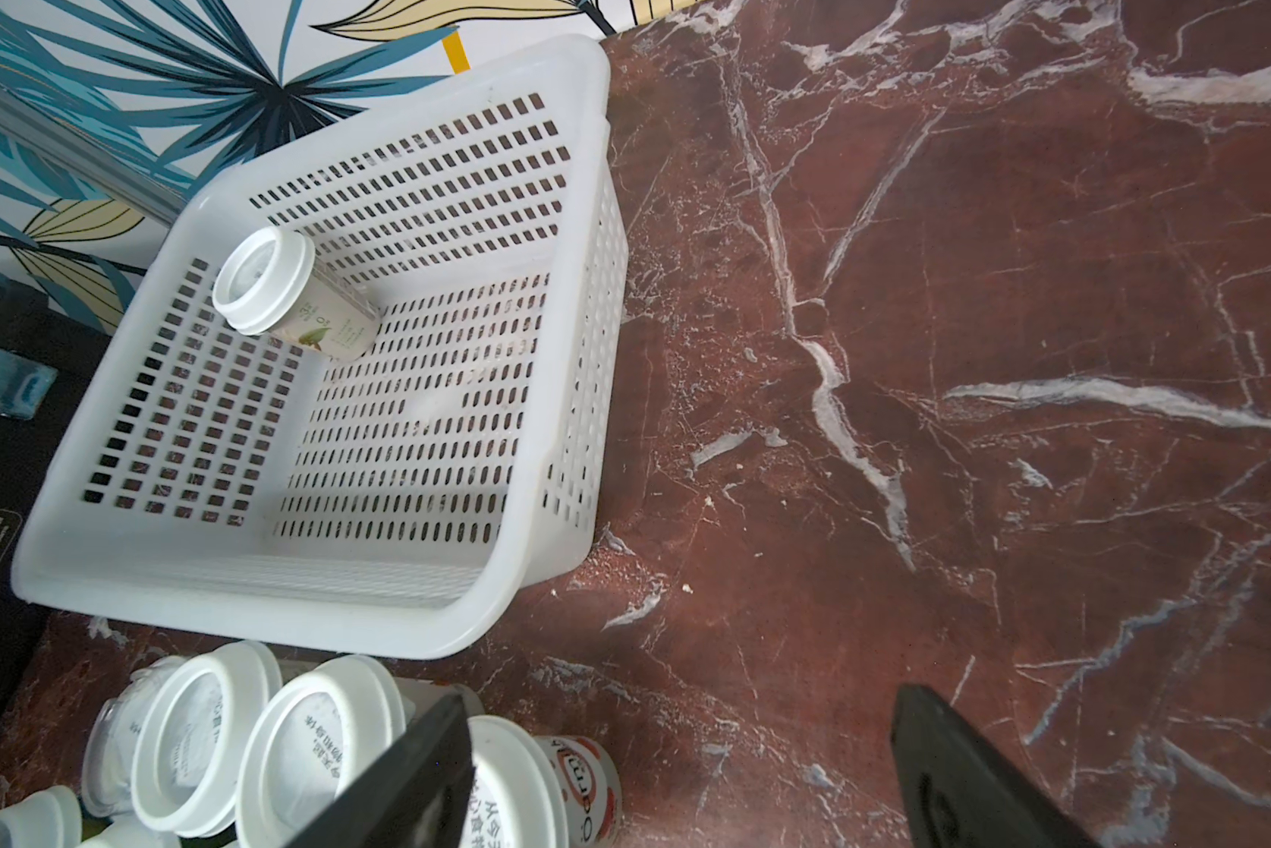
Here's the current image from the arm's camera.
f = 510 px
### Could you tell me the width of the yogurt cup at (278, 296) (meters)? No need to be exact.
Somewhere near 0.06 metres.

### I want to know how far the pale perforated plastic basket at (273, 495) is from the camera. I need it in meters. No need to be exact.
Depth: 0.37 metres.

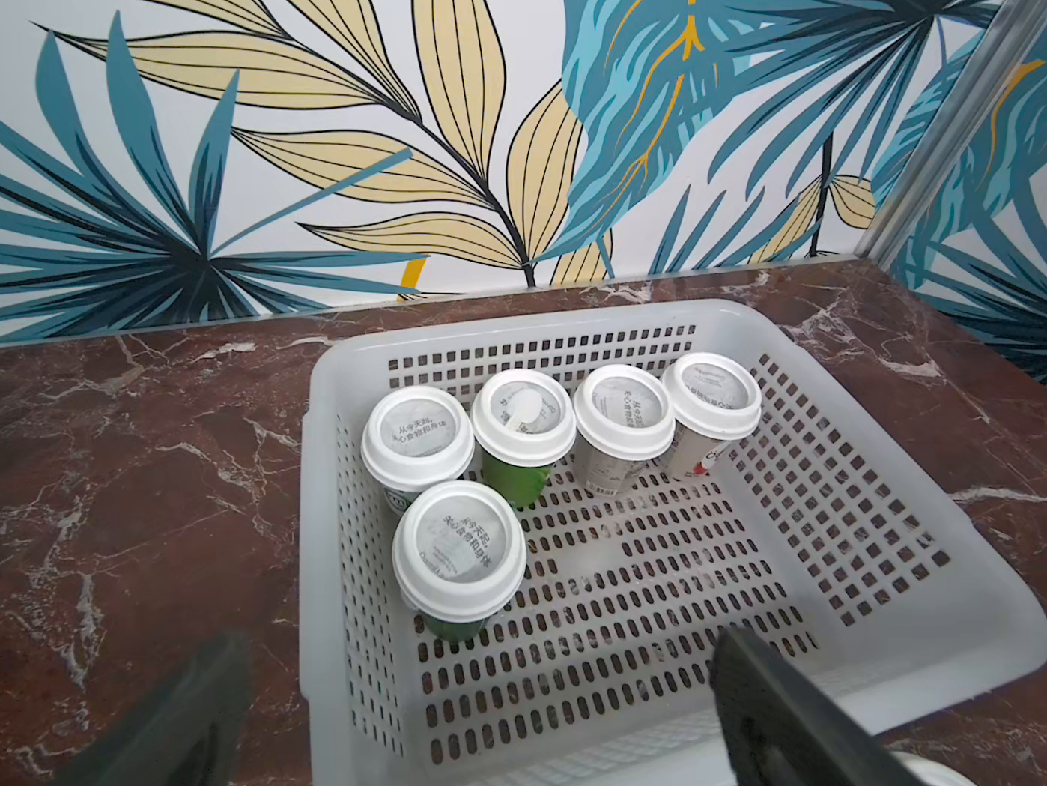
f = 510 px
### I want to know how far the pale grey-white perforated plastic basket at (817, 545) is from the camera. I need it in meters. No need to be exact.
Depth: 0.35 metres.

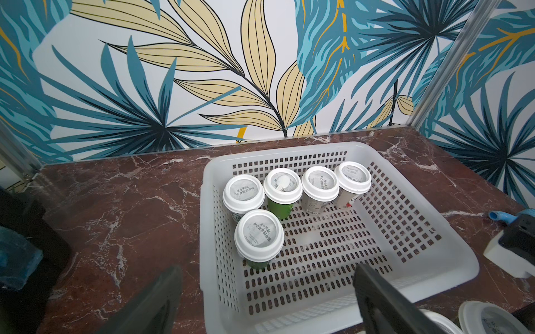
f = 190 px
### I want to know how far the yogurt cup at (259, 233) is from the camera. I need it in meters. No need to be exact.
Depth: 0.28 metres.

